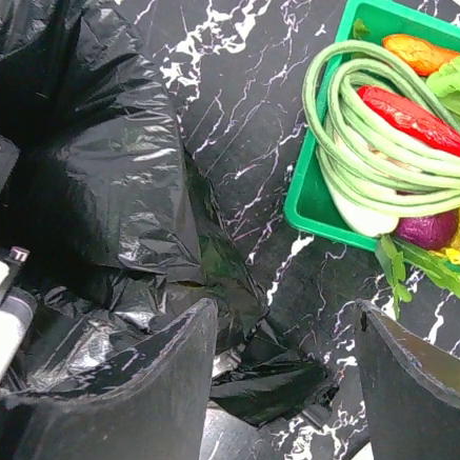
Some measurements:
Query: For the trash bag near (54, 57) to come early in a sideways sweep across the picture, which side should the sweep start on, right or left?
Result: Left
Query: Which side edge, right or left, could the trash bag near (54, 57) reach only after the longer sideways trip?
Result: Right
